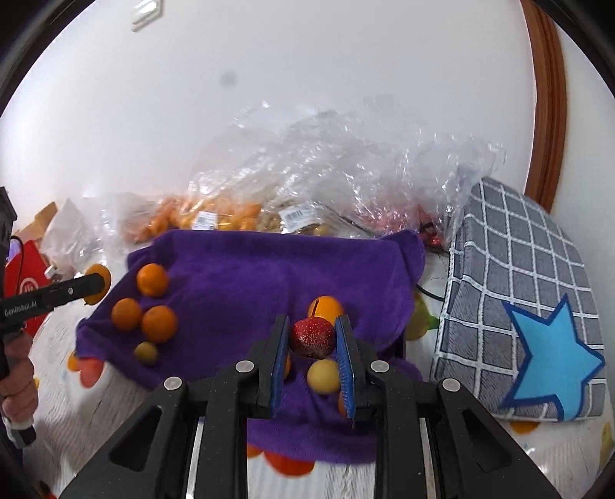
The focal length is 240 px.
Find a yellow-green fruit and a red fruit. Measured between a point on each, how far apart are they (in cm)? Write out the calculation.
Yellow-green fruit: pixel (323, 376), depth ≈ 15.4 cm
Red fruit: pixel (312, 335), depth ≈ 11.2 cm
Gap in the image plane ≈ 4.6 cm
Depth gap = 15.4 − 11.2 = 4.2 cm
Distance = √(gap in the image plane² + depth gap²) = √(4.6² + 4.2²) = 6.2 cm
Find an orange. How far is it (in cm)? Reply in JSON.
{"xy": [152, 279], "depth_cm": 23.6}
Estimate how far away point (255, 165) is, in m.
0.36
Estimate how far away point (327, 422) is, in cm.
13.9
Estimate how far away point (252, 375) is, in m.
0.07
